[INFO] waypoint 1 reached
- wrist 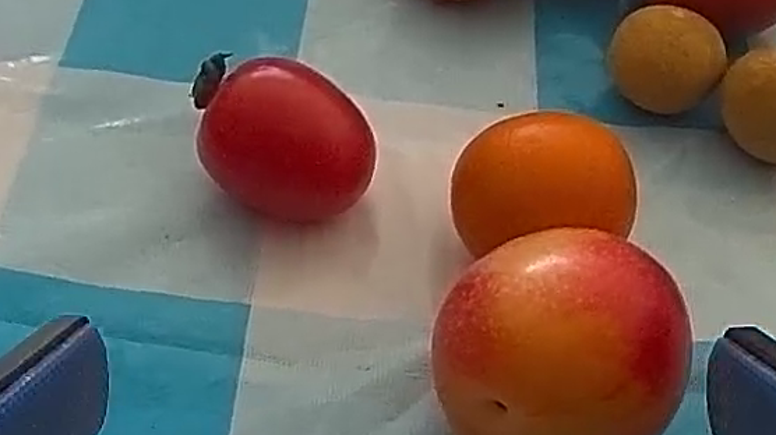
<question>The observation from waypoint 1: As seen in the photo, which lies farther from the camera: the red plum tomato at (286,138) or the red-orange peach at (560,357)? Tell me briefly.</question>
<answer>The red plum tomato, it's more distant.</answer>
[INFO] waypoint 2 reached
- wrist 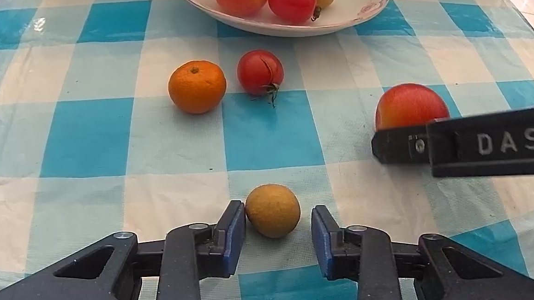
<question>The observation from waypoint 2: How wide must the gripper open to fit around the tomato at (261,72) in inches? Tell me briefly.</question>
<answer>1.1 in wide.</answer>
